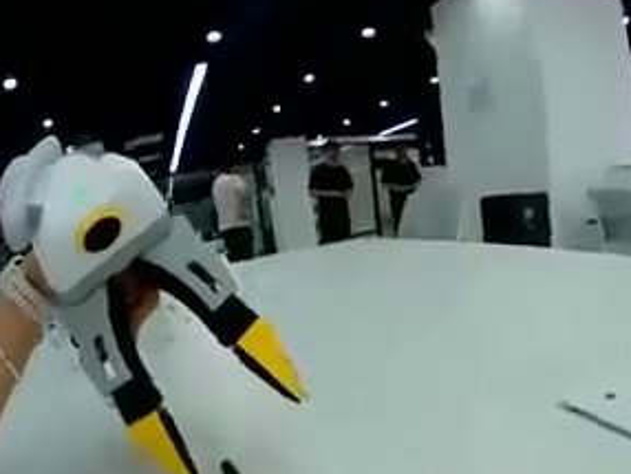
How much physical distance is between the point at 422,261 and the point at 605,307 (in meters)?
0.397

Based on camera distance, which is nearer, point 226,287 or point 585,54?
point 226,287

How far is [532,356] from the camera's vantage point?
0.294 m

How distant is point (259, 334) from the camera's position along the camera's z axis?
0.246m

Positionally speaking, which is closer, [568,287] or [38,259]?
[38,259]

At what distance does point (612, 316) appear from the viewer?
333 mm

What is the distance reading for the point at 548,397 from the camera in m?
0.231

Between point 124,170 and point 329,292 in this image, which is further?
point 329,292

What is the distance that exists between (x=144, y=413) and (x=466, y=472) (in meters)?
0.172

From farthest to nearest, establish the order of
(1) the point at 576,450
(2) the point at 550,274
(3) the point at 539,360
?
(2) the point at 550,274, (3) the point at 539,360, (1) the point at 576,450

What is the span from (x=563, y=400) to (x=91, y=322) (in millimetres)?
273

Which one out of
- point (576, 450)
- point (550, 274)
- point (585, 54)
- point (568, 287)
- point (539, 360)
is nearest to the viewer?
point (576, 450)

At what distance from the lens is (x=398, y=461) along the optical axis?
20.6cm

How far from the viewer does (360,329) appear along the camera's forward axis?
17.52 inches

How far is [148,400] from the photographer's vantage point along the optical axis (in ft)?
0.761

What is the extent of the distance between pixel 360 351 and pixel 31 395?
47.0cm

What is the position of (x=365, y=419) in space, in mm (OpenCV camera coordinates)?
(28, 108, 260)

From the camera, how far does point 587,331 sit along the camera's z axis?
0.315 metres

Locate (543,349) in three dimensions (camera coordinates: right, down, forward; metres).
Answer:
(0.164, 0.077, 0.300)

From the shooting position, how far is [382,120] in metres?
5.962

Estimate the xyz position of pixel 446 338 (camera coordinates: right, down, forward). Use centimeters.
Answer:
(10.8, 8.3, 36.6)

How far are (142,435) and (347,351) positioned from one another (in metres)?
0.208

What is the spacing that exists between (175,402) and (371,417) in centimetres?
18.9
